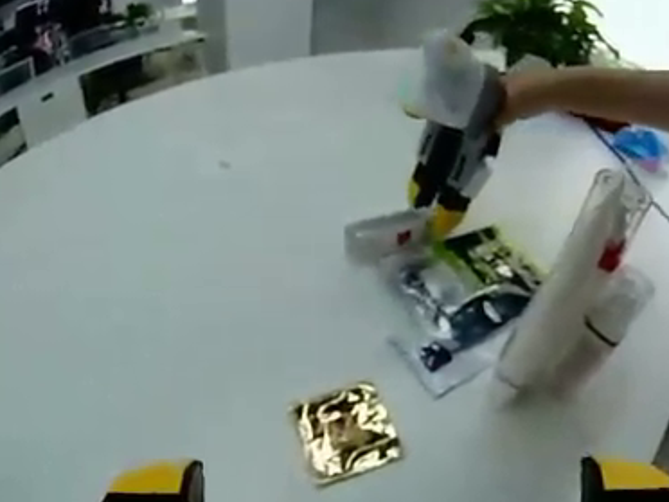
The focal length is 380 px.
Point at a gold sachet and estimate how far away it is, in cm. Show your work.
Position in the image: (347, 430)
Edges: (302, 448), (389, 417)
Size in pixels = sqrt((389 - 302)^2 + (448 - 417)^2) = 92 px
Real size: about 6.3 cm
Depth = focal length * real size / size in pixels = 380 * 6.3 / 92 = 26.0 cm
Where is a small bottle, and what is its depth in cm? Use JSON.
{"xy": [385, 234], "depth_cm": 35.2}
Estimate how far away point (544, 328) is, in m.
0.197
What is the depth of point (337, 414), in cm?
25.5
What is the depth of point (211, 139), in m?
0.534
